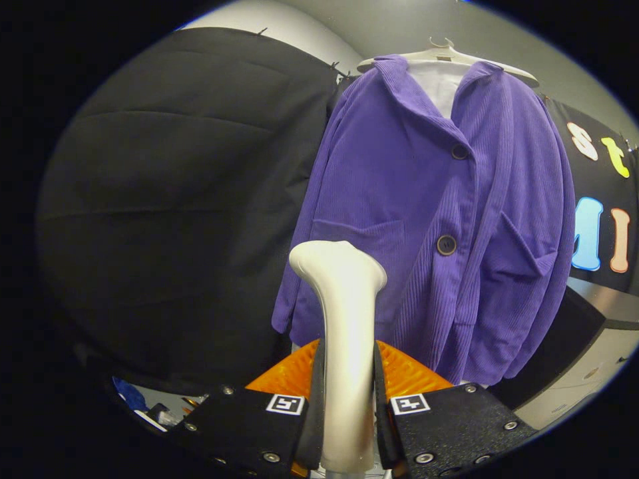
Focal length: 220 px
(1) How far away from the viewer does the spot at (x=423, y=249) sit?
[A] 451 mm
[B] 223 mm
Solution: B
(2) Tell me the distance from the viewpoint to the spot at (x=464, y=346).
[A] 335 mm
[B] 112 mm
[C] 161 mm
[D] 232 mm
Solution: C
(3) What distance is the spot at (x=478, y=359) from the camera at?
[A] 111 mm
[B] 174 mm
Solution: B
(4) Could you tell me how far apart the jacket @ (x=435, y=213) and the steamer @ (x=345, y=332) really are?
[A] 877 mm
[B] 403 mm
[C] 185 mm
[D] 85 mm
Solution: C
